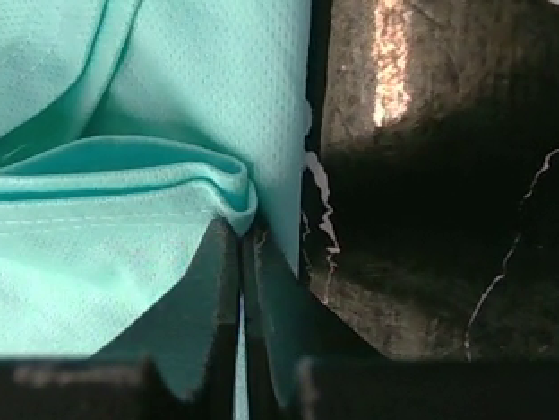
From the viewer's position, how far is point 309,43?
0.129 metres

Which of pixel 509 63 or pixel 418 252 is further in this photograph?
pixel 418 252

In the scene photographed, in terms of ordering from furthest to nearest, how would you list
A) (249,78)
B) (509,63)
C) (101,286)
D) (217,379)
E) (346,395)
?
(101,286), (249,78), (509,63), (217,379), (346,395)

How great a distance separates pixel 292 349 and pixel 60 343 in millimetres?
124

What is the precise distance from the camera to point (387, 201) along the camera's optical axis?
0.134m

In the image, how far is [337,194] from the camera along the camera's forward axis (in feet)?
0.457

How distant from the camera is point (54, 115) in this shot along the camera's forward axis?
161mm

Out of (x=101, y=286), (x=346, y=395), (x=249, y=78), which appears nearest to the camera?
(x=346, y=395)

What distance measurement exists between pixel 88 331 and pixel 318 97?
0.092 metres

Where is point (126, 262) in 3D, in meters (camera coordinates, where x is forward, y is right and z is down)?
(0.163, -0.035, 0.012)

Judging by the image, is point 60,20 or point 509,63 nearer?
point 509,63

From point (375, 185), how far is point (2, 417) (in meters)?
0.107

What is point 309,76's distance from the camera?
0.132m

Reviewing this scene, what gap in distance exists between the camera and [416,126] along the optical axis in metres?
0.125

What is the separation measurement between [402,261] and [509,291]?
0.066 feet

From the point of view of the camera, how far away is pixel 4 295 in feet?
0.636

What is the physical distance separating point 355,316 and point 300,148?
0.038m

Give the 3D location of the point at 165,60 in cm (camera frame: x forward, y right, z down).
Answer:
(14.2, -2.3, -3.1)

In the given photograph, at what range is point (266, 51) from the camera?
130 millimetres

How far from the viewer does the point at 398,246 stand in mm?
137

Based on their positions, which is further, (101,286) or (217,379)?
(101,286)

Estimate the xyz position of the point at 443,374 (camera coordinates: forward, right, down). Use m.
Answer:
(0.035, 0.008, 0.008)

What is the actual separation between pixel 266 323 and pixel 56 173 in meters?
0.084
